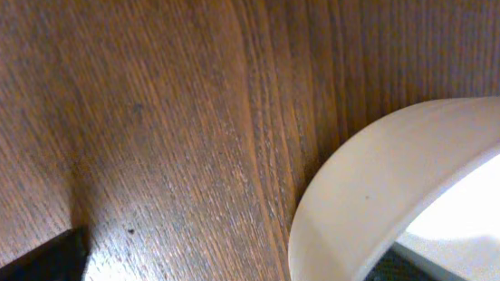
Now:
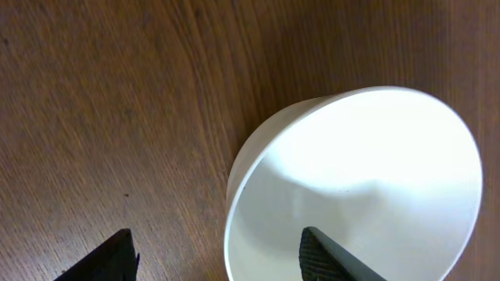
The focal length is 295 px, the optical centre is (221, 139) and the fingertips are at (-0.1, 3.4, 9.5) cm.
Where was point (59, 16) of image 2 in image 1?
out of view
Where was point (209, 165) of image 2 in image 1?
[256, 190]
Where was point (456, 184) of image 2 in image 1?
out of view
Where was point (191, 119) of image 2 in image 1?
[236, 121]
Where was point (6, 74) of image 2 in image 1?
out of view
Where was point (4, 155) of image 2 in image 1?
out of view
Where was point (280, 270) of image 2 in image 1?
out of view
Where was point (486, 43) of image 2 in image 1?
out of view
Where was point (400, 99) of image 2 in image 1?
out of view
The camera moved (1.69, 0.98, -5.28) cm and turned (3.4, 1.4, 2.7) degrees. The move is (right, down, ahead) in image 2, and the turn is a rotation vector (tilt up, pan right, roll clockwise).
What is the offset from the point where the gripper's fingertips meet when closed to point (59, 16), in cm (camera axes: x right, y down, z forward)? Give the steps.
Same point in image 1: out of view, so can't triangulate
Depth ≈ 12.4 cm
Right of the camera = (x - centre x) · depth / focal length = (59 - 221) · 12.4 / 295 = -6.8 cm
Down from the camera = (y - centre y) · depth / focal length = (16 - 139) · 12.4 / 295 = -5.2 cm
Offset = (right, down, depth) - fingertips = (-6.8, -5.2, 12.4) - (-0.1, 3.4, 9.5) = (-6.7, -8.6, 2.9) cm
Between the fingers? no
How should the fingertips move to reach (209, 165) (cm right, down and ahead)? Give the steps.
Same point in image 1: (256, 190)
Lens distortion: small
With the camera's turn undone = (256, 190) rotated by (-3.4, -1.4, -2.7) degrees = (252, 207)
Parallax in x = 252 - 209 = 43 px
Pixels from centre = 252 - 221 = 31 px
Depth = (focal length · move right - pixels from centre · move ahead) / parallax = (295 · 1.69 - 31 · (-5.28)) / 43 = (498.55 - (-163.68)) / 43 = 662.23 / 43 = 15.4 cm
Right of the camera = (x - centre x) · depth / focal length = (209 - 221) · 15.4 / 295 = -0.6 cm
Down from the camera = (y - centre y) · depth / focal length = (165 - 139) · 15.4 / 295 = 1.4 cm
Offset = (right, down, depth) - fingertips = (-0.6, 1.4, 15.4) - (-0.1, 3.4, 9.5) = (-0.5, -2.0, 5.9) cm
Between the fingers? no
